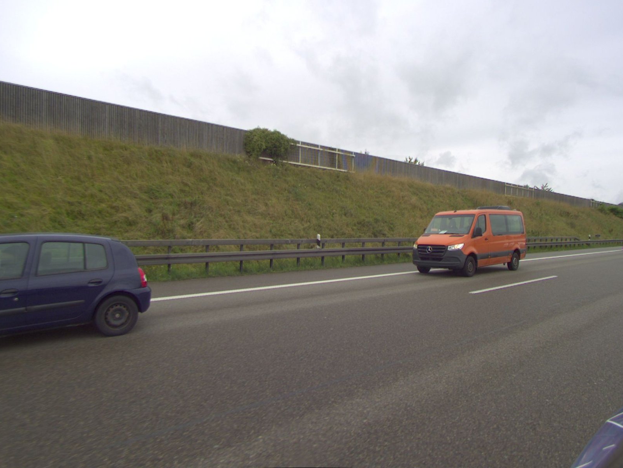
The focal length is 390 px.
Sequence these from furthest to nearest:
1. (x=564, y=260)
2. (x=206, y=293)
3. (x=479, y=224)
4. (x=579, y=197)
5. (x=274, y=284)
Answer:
(x=579, y=197) > (x=564, y=260) > (x=479, y=224) > (x=274, y=284) > (x=206, y=293)

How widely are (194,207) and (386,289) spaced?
510 inches

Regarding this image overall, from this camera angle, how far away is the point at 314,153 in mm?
31956

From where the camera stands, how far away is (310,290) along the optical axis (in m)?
9.69

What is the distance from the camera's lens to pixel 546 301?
8.31 m

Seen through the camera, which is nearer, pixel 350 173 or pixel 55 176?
pixel 55 176

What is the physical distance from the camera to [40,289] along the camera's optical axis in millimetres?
4830

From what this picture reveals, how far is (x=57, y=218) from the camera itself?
49.7ft

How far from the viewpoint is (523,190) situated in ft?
195

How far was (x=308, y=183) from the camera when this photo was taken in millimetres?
27864

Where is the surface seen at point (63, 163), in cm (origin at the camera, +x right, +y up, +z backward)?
(-1171, 321, -1815)

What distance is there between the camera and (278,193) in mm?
24899

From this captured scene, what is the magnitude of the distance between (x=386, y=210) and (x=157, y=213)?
17229 millimetres

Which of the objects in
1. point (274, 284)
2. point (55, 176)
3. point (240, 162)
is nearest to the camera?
point (274, 284)

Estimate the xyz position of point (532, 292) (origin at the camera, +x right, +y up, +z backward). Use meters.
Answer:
(5.41, -1.38, -9.52)

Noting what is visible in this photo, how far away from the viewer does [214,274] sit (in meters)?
12.7

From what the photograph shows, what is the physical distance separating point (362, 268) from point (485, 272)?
4.48 metres

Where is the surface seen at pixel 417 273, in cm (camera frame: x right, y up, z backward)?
(374, -133, -1369)

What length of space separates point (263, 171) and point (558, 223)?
43.0m

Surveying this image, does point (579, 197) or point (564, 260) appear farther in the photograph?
point (579, 197)

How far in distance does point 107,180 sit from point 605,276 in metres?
20.7

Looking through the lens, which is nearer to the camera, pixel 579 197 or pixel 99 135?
pixel 99 135

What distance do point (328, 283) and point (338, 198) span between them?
17296 millimetres
